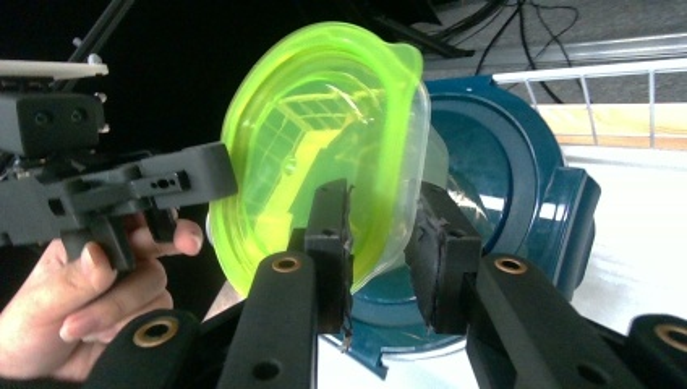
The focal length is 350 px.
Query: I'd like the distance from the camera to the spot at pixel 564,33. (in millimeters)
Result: 1218
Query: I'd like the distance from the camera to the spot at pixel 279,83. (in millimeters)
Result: 148
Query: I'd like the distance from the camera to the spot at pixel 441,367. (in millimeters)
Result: 380
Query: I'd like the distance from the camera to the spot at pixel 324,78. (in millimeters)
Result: 135
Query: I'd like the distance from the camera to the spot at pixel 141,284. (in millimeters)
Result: 200
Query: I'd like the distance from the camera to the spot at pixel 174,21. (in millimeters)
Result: 1041
